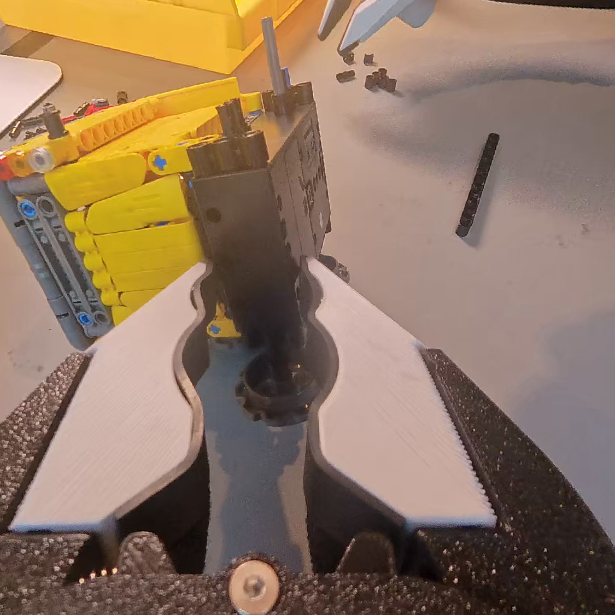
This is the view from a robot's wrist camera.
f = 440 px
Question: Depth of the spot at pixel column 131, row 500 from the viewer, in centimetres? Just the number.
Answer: 6.3

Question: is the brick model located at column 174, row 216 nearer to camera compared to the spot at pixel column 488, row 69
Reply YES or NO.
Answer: YES

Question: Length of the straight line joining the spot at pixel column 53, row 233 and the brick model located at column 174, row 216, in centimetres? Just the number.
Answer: 4.8

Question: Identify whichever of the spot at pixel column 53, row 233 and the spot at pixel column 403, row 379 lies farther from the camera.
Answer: spot at pixel column 53, row 233

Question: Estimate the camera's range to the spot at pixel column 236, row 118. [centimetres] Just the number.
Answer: 12.5

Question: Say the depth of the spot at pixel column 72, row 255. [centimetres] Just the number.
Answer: 15.3

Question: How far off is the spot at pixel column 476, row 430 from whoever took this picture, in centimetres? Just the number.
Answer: 8.1

